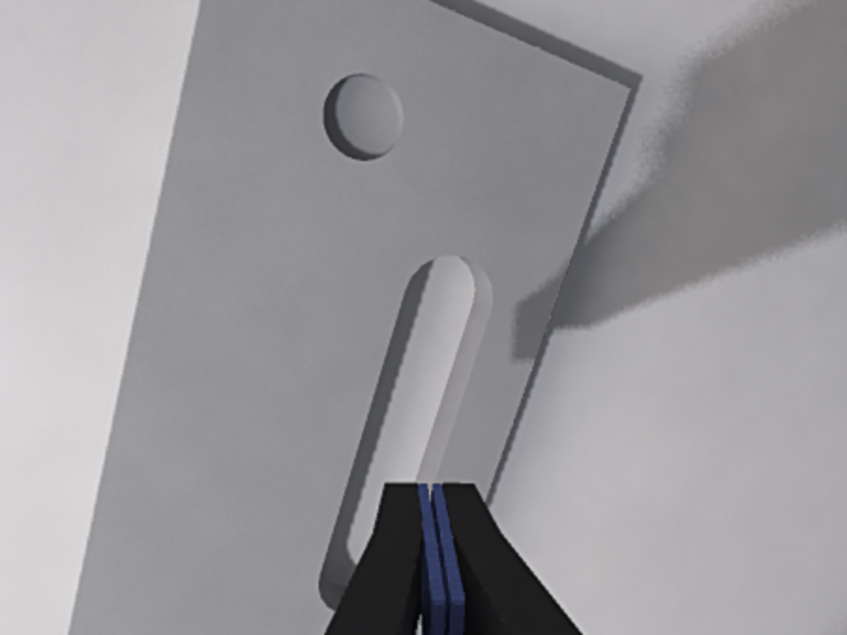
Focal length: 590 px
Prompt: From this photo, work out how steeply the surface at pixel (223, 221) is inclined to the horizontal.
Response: 0°

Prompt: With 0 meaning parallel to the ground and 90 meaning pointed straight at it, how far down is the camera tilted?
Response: 69°

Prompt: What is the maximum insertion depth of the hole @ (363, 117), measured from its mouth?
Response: 0.6 cm

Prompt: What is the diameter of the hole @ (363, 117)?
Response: 2.2 cm

